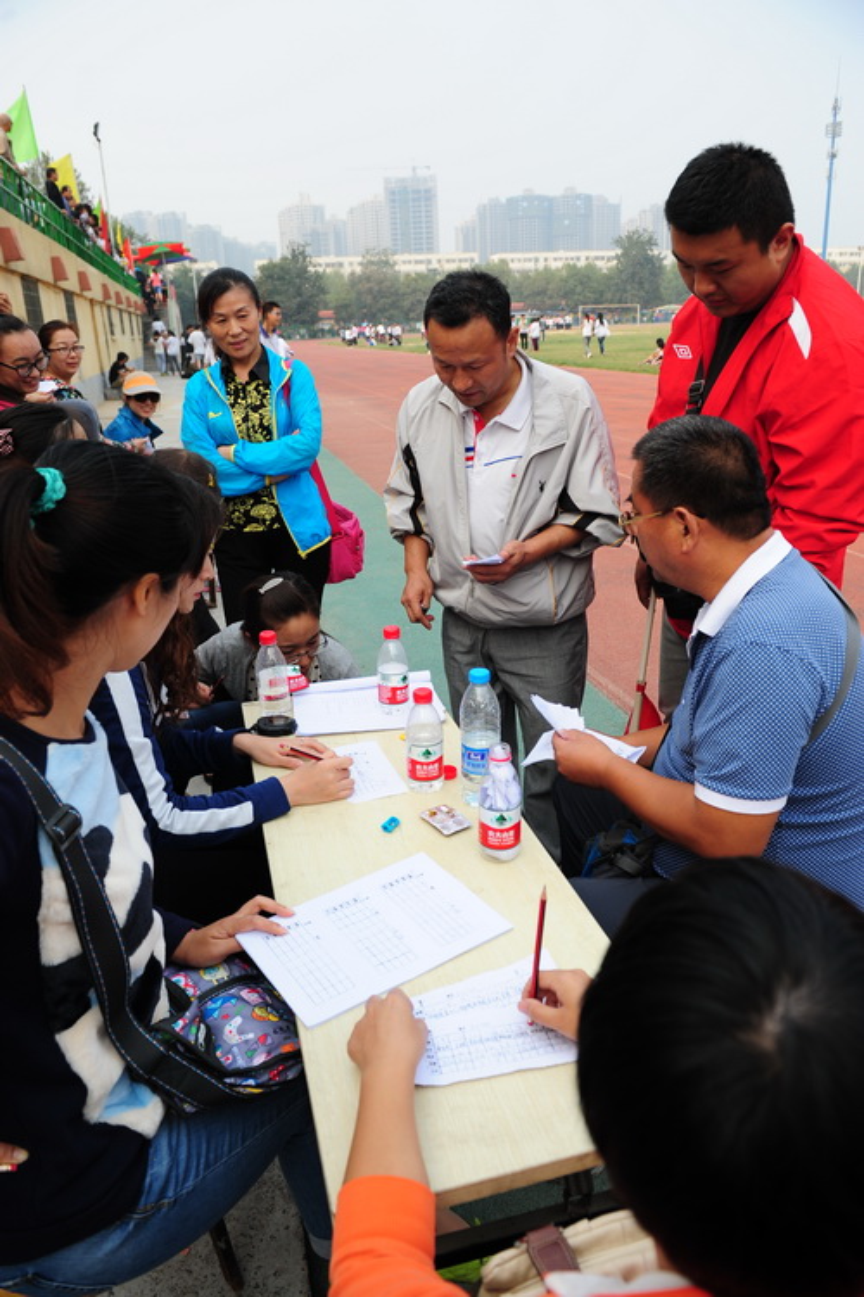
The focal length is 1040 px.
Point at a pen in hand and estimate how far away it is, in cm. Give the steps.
Pixel: (538, 947)
Edges: (529, 1024), (545, 888)
Apparent size = √((545 - 529)² + (1024 - 888)²) = 137 px
Actual size ≈ 15.2 cm
Distance = focal length × actual size / apparent size = 1040 × 15.2 / 137 = 115.4 cm
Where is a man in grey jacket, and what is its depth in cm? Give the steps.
Pixel: (503, 510)
Edges: (472, 272), (555, 852)
Apparent size = √((555 - 472)² + (852 - 272)²) = 586 px
Actual size ≈ 114.0 cm
Distance = focal length × actual size / apparent size = 1040 × 114.0 / 586 = 202.3 cm
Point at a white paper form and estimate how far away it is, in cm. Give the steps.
Pixel: (372, 938)
Edges: (268, 976), (479, 900)
Apparent size = √((479 - 268)² + (976 - 900)²) = 224 px
Actual size ≈ 27.9 cm
Distance = focal length × actual size / apparent size = 1040 × 27.9 / 224 = 129.5 cm
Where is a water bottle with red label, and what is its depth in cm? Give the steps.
Pixel: (500, 807)
Edges: (500, 743), (501, 859)
Apparent size = √((501 - 500)² + (859 - 743)²) = 116 px
Actual size ≈ 15.8 cm
Distance = focal length × actual size / apparent size = 1040 × 15.8 / 116 = 141.7 cm
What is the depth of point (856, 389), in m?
1.699
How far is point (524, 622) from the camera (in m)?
2.035
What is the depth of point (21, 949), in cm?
103.1
